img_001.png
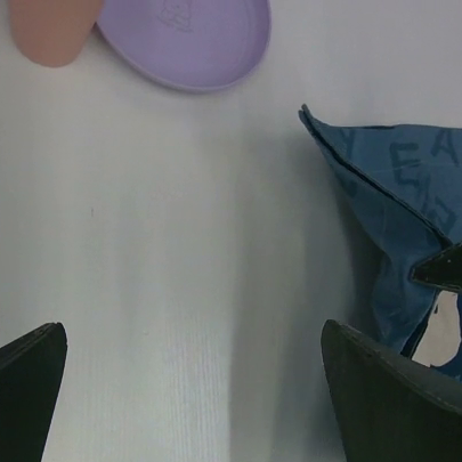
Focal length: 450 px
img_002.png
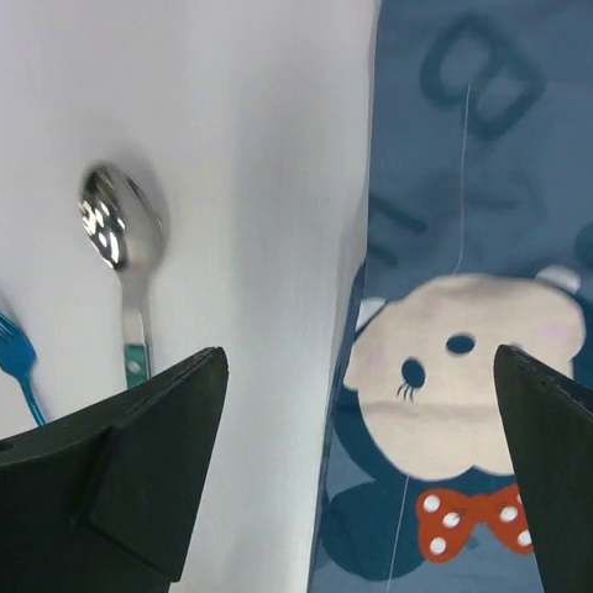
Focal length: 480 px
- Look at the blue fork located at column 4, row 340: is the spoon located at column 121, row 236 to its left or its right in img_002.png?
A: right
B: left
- A
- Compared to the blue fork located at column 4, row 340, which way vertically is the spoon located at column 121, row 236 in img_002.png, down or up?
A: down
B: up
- B
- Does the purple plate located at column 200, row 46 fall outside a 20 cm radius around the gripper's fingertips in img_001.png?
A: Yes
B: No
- A
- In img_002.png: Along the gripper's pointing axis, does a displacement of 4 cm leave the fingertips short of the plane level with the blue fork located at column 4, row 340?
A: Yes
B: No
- A
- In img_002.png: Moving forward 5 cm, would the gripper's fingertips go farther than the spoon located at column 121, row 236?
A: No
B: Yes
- A
